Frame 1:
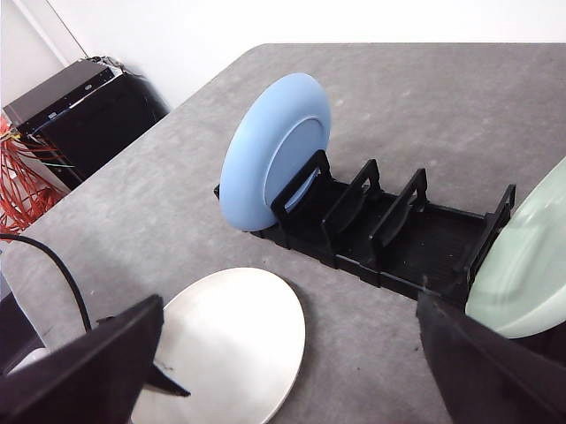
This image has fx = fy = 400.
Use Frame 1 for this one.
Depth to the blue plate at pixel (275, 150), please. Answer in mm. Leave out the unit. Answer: 420
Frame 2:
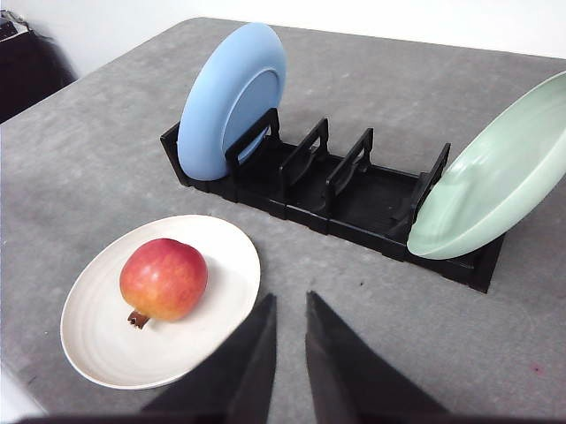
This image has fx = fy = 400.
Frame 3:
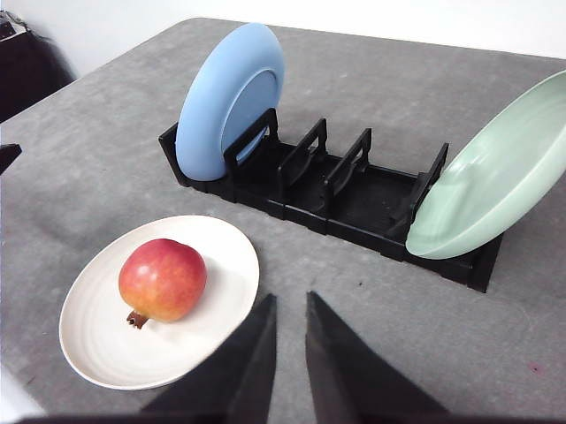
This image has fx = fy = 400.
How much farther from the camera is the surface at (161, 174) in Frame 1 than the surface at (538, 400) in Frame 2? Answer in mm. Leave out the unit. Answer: 464
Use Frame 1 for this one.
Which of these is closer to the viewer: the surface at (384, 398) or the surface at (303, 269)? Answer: surface at (384, 398)
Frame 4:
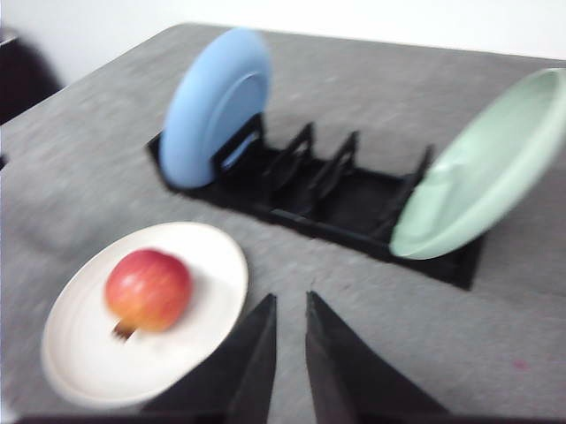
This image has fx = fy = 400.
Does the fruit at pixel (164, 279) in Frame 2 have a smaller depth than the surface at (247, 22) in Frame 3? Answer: Yes
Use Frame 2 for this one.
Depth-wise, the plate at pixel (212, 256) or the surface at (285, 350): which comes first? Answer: surface at (285, 350)
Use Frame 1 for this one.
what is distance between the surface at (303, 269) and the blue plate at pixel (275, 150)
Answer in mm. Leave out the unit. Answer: 152
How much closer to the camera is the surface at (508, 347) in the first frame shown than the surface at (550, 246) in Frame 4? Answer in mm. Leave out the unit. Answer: 313
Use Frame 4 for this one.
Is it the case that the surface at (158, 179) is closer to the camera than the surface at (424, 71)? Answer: Yes
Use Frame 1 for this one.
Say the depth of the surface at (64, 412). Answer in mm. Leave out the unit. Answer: 77
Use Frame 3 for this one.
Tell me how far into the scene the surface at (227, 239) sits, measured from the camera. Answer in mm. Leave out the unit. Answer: 449
